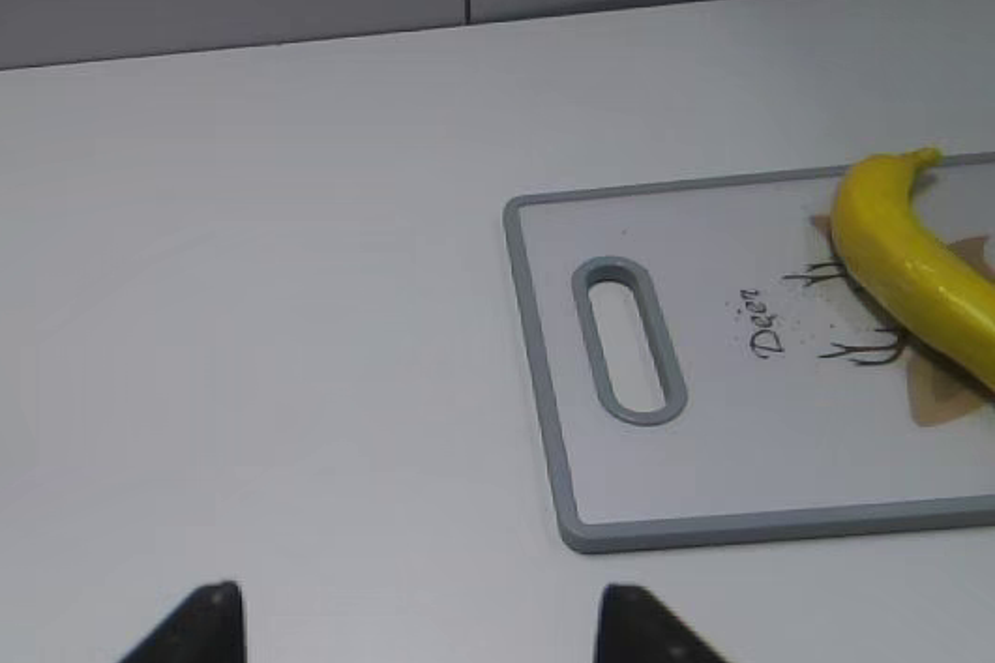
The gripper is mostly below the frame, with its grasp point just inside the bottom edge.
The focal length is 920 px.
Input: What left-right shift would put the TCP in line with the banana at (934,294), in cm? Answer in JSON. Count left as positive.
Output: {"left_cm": -22.8}
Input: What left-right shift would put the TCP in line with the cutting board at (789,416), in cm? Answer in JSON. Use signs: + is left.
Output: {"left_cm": -16.7}
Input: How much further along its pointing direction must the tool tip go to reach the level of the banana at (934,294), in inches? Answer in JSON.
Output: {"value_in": 11.6}
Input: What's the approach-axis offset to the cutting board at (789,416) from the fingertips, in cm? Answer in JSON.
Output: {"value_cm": 27.9}
